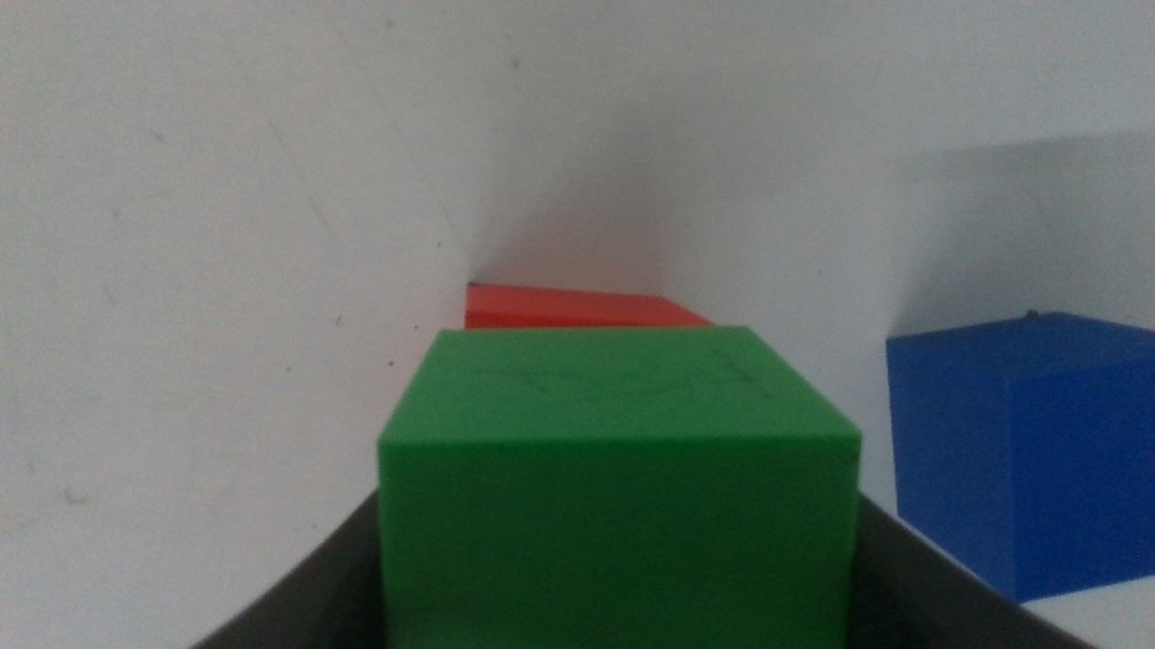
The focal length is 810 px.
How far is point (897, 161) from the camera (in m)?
0.207
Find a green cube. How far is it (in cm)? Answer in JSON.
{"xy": [619, 462], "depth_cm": 8.5}
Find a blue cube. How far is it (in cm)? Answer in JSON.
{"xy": [1020, 393], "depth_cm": 16.9}
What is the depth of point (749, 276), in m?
0.207
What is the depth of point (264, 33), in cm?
18.7
